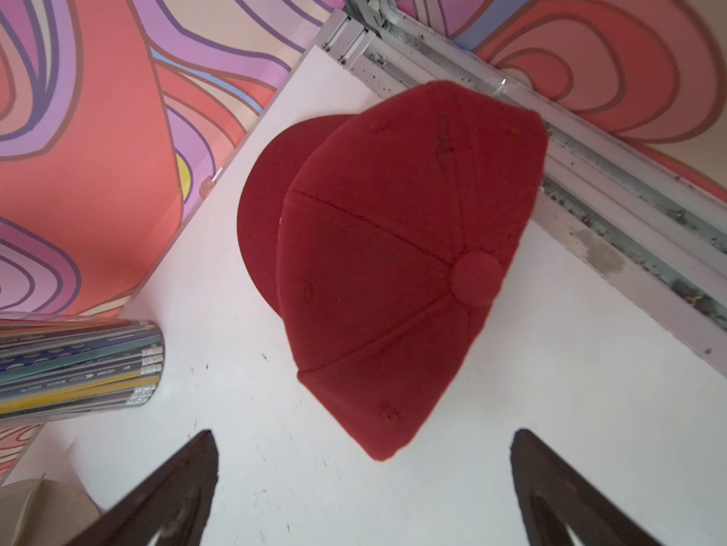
Input: Before approaching the red cap, how far must I move horizontally and vertically to be lined up? Measure in cm. Reply in plain English.
Output: 1.1 centimeters to the right and 6.2 centimeters up, then it's aligned.
Input: Along the approach vector, what's the offset from the TCP to the red cap? Measure in cm. Reply in plain English.
Output: Approximately 5.4 centimeters.
